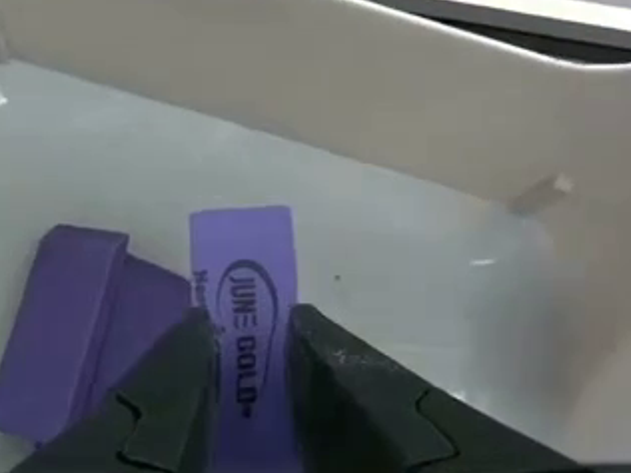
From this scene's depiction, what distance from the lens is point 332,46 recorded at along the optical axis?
0.450 feet

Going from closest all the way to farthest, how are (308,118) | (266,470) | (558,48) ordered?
(266,470) < (308,118) < (558,48)

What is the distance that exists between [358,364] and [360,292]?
0.082m

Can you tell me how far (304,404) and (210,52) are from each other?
0.082 metres

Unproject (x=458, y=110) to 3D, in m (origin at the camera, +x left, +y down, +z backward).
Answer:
(-0.031, -0.028, -0.153)

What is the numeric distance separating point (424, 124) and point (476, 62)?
0.024 metres

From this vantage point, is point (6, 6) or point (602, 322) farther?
point (602, 322)

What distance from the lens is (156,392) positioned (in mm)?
73

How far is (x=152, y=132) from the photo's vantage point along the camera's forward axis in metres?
0.160

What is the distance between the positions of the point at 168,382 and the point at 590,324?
0.130m

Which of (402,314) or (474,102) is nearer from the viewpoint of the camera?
(474,102)

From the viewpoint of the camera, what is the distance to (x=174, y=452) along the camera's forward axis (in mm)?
61

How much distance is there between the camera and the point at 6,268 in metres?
0.140

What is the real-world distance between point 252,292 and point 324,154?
0.072m

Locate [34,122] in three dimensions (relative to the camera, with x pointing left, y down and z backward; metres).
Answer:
(0.069, -0.028, -0.151)

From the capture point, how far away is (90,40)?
0.143 meters

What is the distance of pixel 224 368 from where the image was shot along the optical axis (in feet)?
0.342

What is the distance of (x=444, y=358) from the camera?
0.170 meters

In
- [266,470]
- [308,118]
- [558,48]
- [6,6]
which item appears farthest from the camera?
[558,48]

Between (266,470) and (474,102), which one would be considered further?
(474,102)

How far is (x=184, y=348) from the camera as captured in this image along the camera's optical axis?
0.286 ft

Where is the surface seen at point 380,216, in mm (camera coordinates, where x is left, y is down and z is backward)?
(-16, -5, -175)
